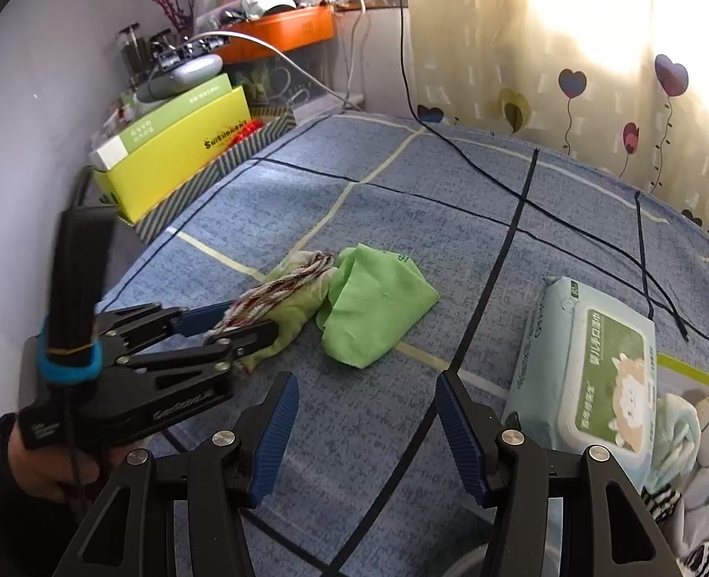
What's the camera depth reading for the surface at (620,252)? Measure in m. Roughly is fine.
0.24
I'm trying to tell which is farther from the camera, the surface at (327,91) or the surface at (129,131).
surface at (327,91)
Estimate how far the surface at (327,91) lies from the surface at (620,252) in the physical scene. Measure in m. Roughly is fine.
0.64
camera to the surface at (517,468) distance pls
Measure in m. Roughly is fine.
0.06
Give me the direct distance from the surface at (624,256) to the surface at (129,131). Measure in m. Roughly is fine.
0.64
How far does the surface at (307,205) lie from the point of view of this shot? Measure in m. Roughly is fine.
0.32
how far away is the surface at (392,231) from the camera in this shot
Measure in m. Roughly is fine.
0.28
